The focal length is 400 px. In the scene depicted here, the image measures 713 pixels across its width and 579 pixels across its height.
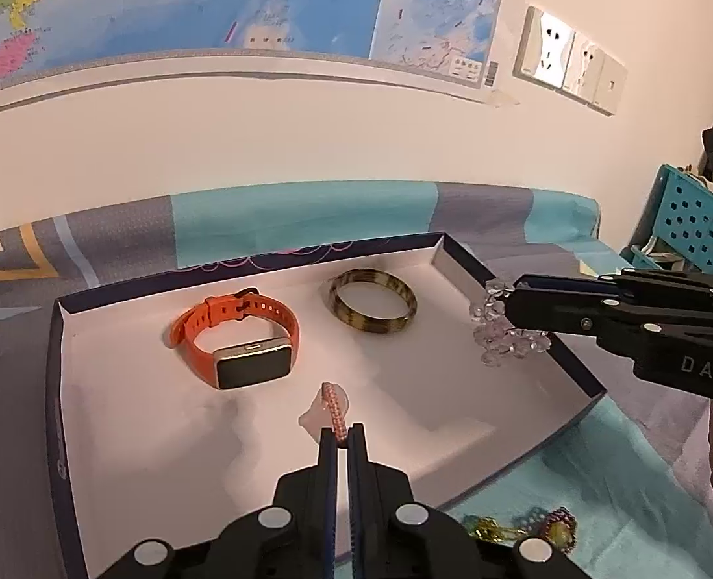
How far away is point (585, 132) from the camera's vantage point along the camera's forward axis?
480 mm

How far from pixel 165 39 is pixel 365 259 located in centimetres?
22.2

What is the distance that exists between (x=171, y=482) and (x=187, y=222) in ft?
0.641

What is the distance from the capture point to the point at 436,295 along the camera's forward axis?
30.9 cm

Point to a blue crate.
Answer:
(679, 228)

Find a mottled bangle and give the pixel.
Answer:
[371, 309]

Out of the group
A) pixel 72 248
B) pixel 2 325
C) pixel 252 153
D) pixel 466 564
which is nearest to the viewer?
pixel 466 564

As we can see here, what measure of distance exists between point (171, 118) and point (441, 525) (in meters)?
0.295

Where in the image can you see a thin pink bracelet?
(331, 406)

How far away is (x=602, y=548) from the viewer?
0.157 m

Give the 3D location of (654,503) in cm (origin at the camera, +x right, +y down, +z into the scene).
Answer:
(20.3, 13.3, 18.2)

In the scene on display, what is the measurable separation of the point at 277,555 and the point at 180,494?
111mm

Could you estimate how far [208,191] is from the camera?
0.962 feet

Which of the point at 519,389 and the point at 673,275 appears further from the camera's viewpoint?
the point at 519,389

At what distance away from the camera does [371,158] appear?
14.09 inches

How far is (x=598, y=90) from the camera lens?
1.420 ft

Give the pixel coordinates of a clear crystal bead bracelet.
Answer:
[498,339]

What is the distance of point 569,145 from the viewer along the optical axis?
0.480 m

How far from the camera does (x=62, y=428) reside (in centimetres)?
13.9

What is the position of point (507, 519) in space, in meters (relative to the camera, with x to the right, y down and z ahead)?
(0.080, 0.115, 0.169)

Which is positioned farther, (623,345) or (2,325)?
(2,325)

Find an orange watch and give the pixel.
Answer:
(238, 344)
